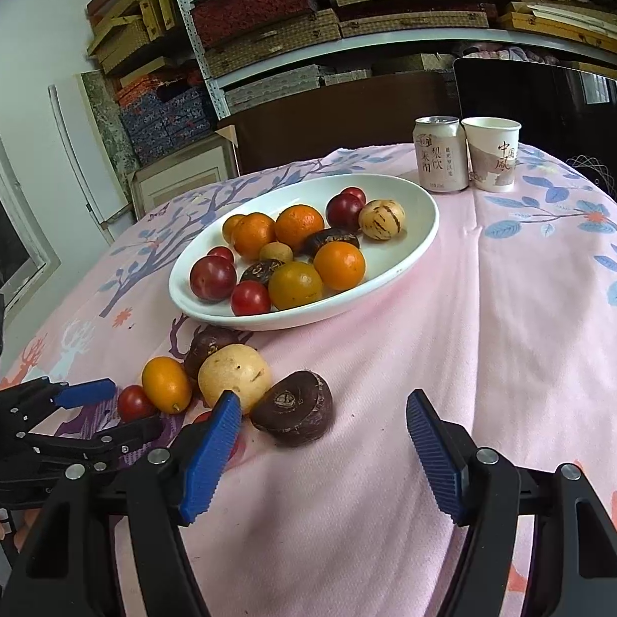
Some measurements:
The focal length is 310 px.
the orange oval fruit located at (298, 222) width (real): 1.7 inches
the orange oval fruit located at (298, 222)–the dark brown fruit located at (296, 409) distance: 6.7 inches
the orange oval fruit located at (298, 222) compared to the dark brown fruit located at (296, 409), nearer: the dark brown fruit
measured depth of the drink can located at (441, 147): 11.5 inches
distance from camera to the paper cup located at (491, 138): 10.1 inches
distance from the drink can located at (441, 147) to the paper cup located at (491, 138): 2.4 inches
